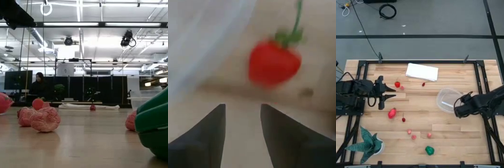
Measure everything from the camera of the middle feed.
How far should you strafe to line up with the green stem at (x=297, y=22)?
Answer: 4.9 centimeters to the right
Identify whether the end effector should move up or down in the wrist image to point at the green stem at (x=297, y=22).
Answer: up
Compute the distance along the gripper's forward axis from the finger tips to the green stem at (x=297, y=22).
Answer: 5.3 centimeters
